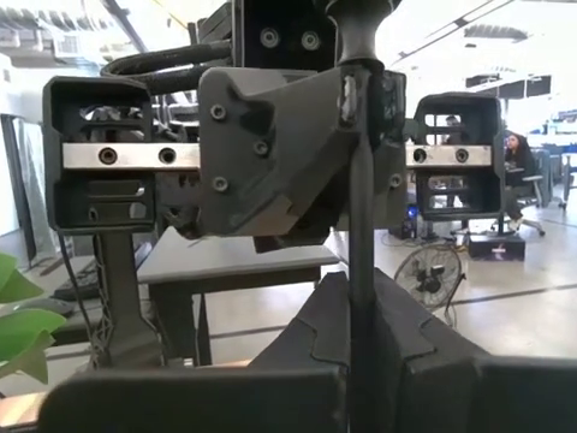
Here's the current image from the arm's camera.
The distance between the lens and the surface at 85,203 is 6 inches.
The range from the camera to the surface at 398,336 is 3 inches.
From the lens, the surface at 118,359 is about 20 inches away.
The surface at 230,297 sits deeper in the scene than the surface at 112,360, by 110 inches.
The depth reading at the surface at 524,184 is 166 inches.
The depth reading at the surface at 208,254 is 39 inches.
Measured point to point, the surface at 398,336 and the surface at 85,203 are 5 inches apart.
